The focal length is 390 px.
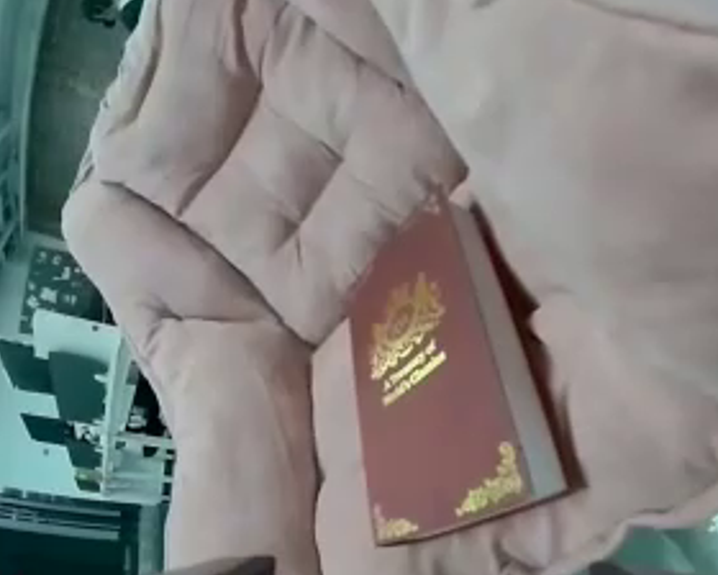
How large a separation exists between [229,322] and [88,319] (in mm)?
1252

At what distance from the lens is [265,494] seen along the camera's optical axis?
357 millimetres

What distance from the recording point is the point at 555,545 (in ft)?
0.620

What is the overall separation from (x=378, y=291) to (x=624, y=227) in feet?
0.845

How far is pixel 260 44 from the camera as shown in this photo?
17.02 inches

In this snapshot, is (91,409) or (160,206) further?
(91,409)

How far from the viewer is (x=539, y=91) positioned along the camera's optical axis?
4.92 inches

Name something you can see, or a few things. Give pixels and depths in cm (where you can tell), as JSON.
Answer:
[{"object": "book", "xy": [442, 383], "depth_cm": 24.5}, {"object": "seat", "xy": [709, 142]}]

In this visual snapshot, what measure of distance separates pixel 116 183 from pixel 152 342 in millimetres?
246

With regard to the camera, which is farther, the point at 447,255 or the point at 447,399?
the point at 447,255

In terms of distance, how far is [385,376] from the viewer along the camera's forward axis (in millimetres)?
308

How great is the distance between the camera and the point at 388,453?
0.274m

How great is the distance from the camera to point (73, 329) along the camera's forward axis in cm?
131.6

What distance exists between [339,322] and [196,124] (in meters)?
0.312

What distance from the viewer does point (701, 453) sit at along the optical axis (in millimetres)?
131

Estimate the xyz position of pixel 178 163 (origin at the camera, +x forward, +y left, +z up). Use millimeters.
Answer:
(514, 241, 170)

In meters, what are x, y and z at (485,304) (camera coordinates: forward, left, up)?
(0.245, -0.083, -0.009)

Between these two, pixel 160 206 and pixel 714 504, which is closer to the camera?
pixel 714 504
